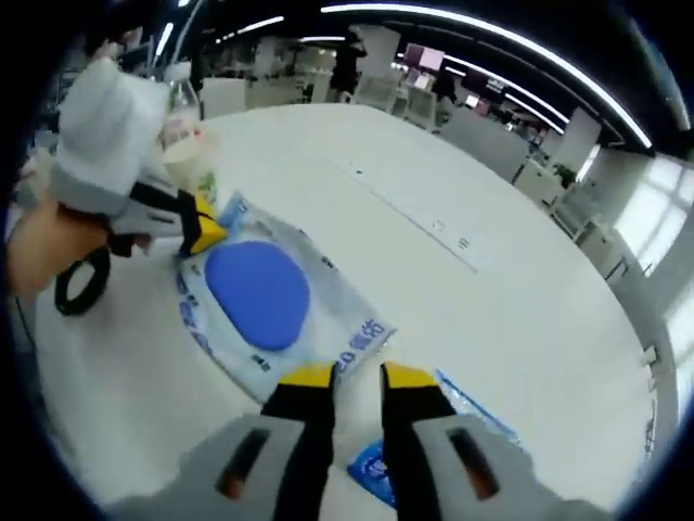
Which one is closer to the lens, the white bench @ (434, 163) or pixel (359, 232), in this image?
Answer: The closer one is pixel (359, 232).
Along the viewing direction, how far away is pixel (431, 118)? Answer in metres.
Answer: 1.994 metres, roughly.
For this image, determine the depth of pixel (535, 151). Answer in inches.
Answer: I'd estimate 114.5 inches.
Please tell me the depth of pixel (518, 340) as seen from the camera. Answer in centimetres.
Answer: 20.8 centimetres or so.
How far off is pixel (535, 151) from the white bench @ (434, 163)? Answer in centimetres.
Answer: About 441.5 centimetres, straight-line.
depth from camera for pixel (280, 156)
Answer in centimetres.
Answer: I'd estimate 34.5 centimetres.
